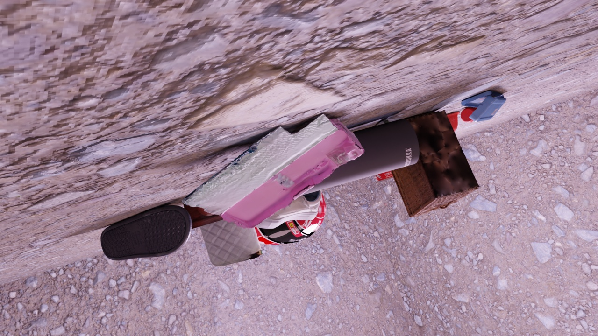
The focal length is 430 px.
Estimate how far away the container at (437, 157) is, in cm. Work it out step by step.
Edge pixels: (410, 117), (446, 207)
True size across the view ≈ 20.0 cm
Apparent size = sqrt((446 - 410)^2 + (207 - 117)^2) = 97 px
Distance from the camera = focal length * true size / apparent size = 430 * 20.0 / 97 = 88.7 cm
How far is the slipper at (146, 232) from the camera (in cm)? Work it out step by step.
Edge pixels: (102, 250), (191, 221)
True size across the view ≈ 22.3 cm
Apparent size = sqrt((191 - 102)^2 + (250 - 221)^2) = 94 px
Distance from the camera = focal length * true size / apparent size = 430 * 22.3 / 94 = 102.0 cm
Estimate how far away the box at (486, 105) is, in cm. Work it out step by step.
Edge pixels: (461, 103), (505, 99)
True size across the view ≈ 9.8 cm
Apparent size = sqrt((505 - 461)^2 + (103 - 99)^2) = 44 px
Distance from the camera = focal length * true size / apparent size = 430 * 9.8 / 44 = 95.8 cm
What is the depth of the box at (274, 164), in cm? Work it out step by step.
Edge pixels: (204, 216), (341, 122)
True size across the view ≈ 23.5 cm
Apparent size = sqrt((341 - 204)^2 + (216 - 122)^2) = 166 px
Distance from the camera = focal length * true size / apparent size = 430 * 23.5 / 166 = 60.9 cm
